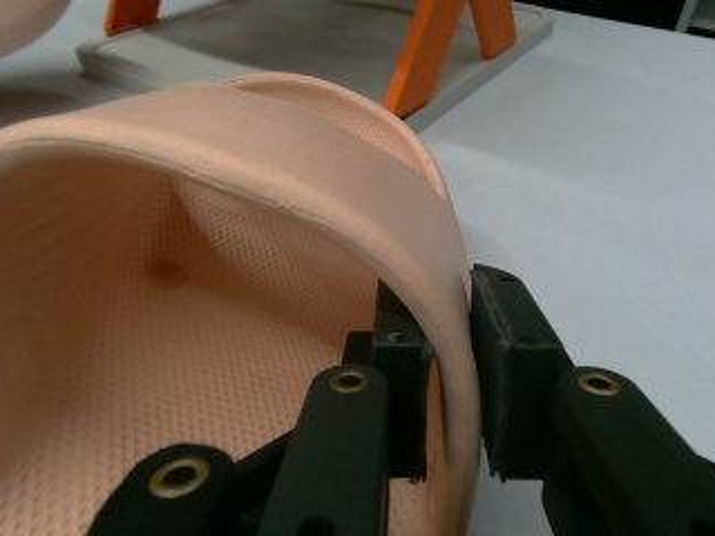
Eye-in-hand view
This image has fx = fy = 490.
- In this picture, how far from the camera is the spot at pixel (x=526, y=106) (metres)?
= 0.274
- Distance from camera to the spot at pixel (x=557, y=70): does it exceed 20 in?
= No.
